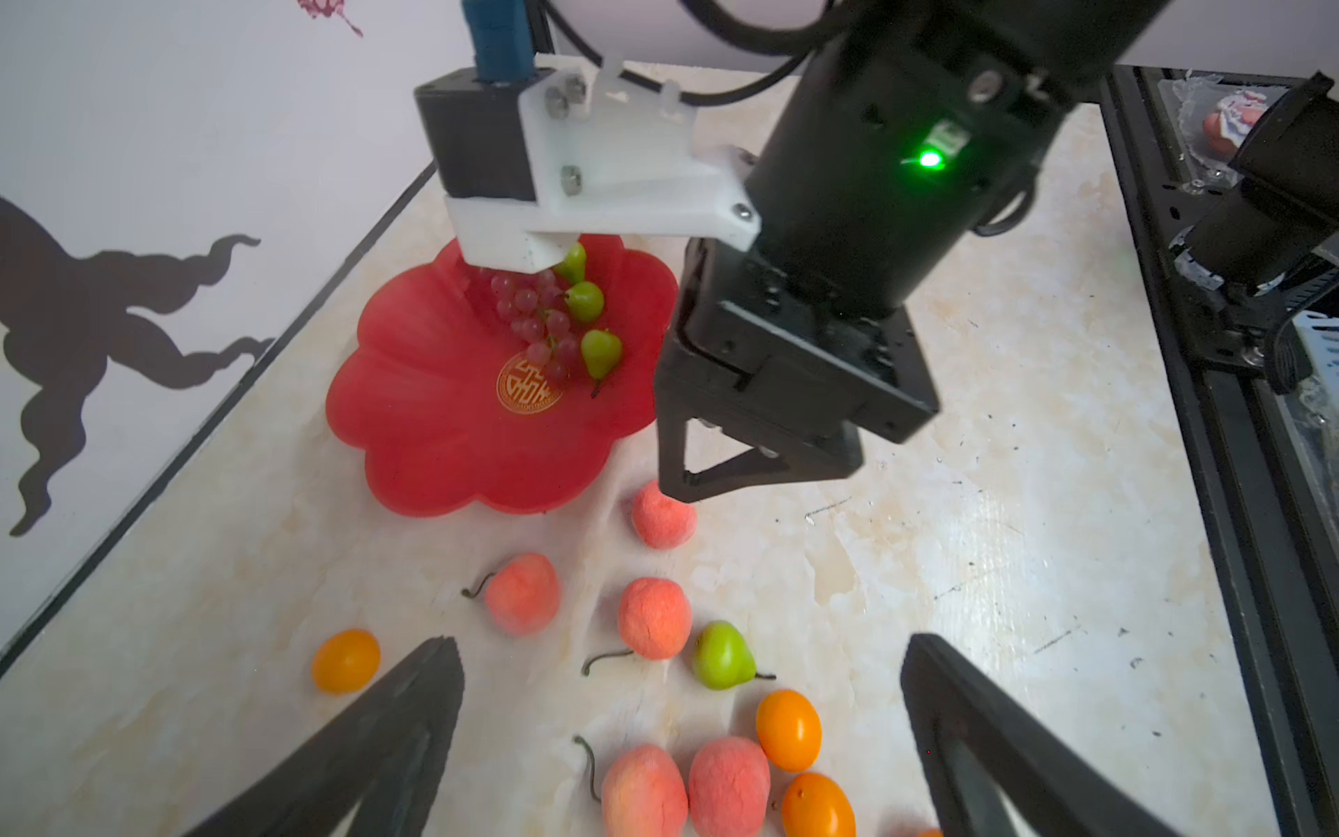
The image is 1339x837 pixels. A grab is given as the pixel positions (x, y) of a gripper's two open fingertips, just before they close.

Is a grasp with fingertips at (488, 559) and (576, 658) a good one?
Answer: Yes

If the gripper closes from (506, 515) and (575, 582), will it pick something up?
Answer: No

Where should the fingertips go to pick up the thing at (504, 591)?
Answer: [[469, 639], [594, 566]]

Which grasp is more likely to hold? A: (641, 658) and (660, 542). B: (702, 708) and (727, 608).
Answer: B

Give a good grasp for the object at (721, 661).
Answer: [[713, 727], [726, 596]]

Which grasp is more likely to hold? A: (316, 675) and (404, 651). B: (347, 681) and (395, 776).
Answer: A

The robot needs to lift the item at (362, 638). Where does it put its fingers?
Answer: [[340, 718], [379, 614]]

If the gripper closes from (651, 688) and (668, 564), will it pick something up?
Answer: Yes

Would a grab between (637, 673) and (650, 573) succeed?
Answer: Yes

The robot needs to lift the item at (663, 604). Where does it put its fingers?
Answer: [[653, 679], [659, 571]]

